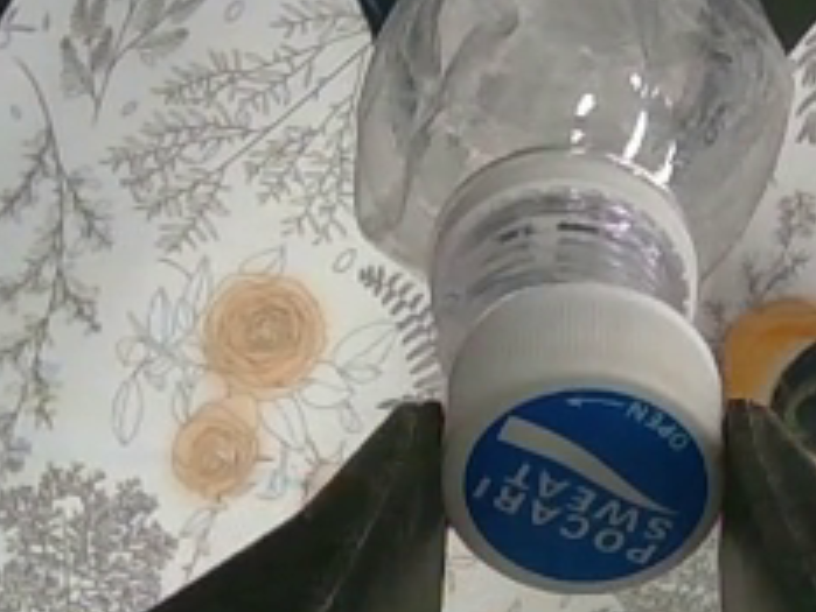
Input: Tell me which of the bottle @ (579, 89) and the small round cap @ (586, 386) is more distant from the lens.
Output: The bottle
